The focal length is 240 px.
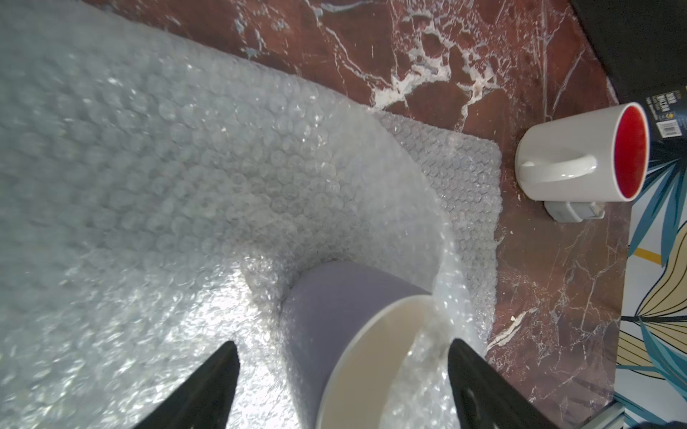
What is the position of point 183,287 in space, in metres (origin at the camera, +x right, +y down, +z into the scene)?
(-0.092, 0.041, 0.140)

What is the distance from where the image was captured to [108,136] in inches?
4.83

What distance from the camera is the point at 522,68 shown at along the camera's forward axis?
273 millimetres

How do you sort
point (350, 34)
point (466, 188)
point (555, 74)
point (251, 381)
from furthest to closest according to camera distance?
1. point (555, 74)
2. point (466, 188)
3. point (350, 34)
4. point (251, 381)

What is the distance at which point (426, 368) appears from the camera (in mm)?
136

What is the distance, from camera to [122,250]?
0.127m

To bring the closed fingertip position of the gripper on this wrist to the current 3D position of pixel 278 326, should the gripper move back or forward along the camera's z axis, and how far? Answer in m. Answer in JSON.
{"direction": "forward", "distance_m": 0.069}

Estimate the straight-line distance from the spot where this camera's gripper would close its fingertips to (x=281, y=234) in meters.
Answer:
0.088

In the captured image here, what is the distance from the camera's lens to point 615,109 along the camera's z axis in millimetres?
212

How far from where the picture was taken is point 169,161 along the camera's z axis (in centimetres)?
13.4

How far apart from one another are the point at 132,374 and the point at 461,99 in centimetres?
31.4

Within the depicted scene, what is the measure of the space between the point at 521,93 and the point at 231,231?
0.334 metres

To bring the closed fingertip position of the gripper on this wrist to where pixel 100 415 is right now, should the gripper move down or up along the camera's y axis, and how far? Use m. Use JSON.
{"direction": "down", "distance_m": 0.050}

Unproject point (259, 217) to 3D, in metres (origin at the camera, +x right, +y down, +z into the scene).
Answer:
(-0.054, 0.002, 0.157)

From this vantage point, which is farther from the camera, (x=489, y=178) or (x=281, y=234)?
(x=489, y=178)

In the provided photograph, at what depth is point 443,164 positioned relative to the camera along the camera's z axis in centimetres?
22.5

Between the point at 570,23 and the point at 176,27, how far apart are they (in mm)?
446

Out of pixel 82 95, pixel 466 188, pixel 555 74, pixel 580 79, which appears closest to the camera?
pixel 82 95

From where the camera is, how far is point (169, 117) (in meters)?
0.133

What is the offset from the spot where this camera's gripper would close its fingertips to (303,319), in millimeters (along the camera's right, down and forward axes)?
(-19, 0, 27)

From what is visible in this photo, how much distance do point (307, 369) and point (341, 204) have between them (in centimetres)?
10.7

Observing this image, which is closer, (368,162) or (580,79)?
(368,162)

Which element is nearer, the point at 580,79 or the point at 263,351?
the point at 263,351

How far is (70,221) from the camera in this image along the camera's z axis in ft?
0.387

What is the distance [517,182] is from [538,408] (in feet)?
0.984

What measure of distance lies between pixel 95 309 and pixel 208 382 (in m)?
0.100

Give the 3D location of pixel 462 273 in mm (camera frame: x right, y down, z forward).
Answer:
(122, 57, 244)
